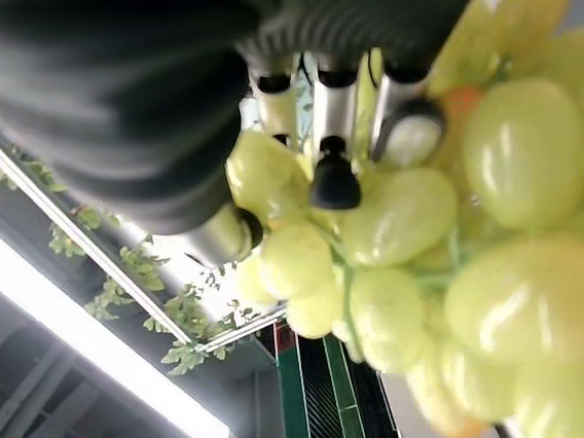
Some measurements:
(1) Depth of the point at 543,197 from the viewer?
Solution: 8.1cm
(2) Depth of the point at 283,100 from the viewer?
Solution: 12.6cm
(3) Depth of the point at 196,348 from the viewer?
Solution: 109.2cm
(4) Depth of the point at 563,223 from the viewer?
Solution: 8.6cm
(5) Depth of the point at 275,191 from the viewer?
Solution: 11.6cm
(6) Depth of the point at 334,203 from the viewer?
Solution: 9.8cm
